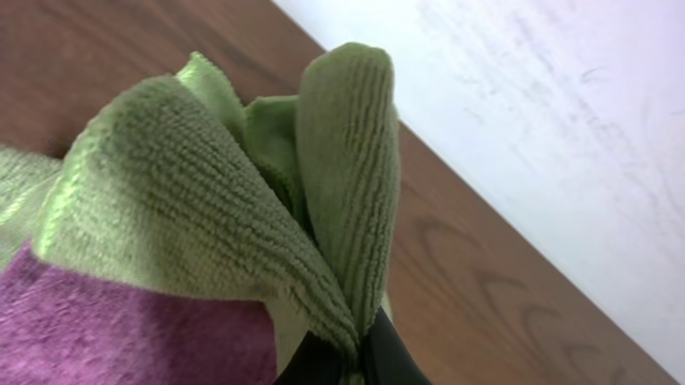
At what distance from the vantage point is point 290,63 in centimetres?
34.2

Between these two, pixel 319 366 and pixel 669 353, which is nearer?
pixel 319 366

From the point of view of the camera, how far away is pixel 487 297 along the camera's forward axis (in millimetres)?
419

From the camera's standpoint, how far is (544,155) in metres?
0.41

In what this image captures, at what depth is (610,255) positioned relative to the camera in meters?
0.50

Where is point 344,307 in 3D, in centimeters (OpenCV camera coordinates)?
(0.0, 2.5, 7.6)

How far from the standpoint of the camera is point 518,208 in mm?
488

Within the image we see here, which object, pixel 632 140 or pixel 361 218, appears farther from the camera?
pixel 632 140

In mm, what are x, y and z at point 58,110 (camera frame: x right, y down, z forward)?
(-189, -54, 226)

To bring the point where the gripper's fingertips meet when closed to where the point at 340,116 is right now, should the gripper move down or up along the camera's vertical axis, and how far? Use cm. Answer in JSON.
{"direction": "up", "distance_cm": 5.5}

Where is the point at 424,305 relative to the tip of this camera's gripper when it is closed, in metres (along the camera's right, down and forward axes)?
(0.083, 0.083, 0.265)

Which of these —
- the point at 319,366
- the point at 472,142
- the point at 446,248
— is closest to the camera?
the point at 319,366

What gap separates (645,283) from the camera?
0.52 m

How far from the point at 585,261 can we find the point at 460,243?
25.8cm

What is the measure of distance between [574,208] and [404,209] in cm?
25.0

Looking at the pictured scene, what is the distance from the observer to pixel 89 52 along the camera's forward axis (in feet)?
0.80

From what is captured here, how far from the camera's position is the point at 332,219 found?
0.294 feet

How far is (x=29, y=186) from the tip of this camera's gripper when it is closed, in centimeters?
19.9

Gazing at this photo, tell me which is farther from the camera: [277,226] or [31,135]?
[31,135]

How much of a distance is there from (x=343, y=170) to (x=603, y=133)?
0.39 meters

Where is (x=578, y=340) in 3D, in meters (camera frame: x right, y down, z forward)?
(0.344, 0.218, 0.508)

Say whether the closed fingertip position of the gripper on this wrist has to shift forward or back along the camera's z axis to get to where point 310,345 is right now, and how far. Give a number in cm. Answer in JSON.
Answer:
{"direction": "back", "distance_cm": 2.8}

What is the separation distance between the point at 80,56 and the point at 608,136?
1.589 ft

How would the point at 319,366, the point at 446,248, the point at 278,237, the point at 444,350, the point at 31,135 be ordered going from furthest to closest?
the point at 446,248, the point at 444,350, the point at 31,135, the point at 278,237, the point at 319,366

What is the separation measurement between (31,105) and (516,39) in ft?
1.28

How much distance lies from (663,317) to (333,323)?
0.74 meters

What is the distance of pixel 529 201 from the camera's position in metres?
0.47
